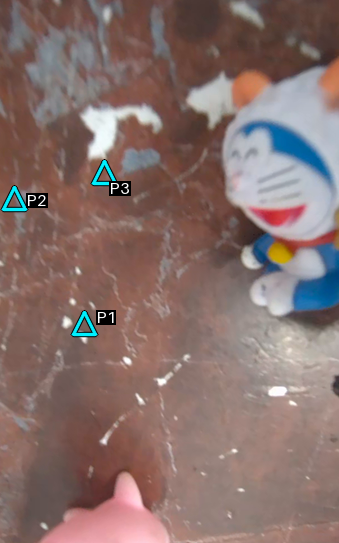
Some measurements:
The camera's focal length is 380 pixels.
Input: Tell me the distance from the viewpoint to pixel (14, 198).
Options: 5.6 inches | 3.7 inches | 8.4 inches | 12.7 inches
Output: 3.7 inches
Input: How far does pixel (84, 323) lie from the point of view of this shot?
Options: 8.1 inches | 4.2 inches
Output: 4.2 inches
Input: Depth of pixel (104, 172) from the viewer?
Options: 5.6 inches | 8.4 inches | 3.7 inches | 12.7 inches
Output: 3.7 inches
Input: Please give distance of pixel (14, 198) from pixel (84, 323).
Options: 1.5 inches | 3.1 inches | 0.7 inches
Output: 1.5 inches
